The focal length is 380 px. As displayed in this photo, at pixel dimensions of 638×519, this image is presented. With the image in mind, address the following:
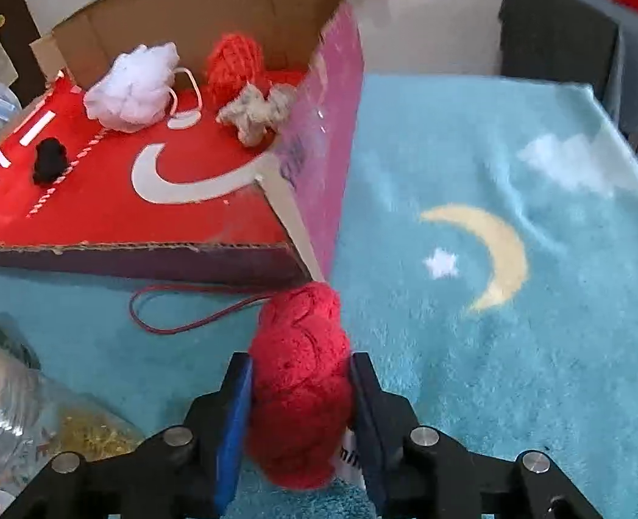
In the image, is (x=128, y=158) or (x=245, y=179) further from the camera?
(x=128, y=158)

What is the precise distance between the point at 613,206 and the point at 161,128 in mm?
351

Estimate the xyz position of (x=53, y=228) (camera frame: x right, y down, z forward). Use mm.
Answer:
(-204, -26, 238)

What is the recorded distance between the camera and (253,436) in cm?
10.2

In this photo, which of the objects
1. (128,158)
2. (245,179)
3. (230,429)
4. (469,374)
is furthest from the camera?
(128,158)

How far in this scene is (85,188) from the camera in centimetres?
26.4

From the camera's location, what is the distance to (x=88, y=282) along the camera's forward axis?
196 millimetres

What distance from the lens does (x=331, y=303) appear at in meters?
0.127

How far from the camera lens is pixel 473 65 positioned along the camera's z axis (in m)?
1.051

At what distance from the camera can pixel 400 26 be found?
1009mm

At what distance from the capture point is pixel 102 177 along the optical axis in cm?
26.9

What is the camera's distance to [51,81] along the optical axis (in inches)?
12.92

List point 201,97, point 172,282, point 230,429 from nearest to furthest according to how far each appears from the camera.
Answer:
point 230,429 → point 172,282 → point 201,97

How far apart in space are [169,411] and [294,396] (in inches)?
2.72

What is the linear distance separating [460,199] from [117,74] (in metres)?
0.304

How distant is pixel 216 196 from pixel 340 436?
0.163m

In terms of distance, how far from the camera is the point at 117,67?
0.280 metres

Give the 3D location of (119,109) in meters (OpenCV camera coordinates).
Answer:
(-0.176, -0.136, 0.284)

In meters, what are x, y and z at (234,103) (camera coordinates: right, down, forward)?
(-0.061, -0.115, 0.255)

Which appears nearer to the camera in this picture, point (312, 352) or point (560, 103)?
point (312, 352)

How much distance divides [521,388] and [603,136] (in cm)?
20.3

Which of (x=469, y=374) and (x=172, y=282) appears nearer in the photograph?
(x=469, y=374)

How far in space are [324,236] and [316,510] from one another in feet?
0.355
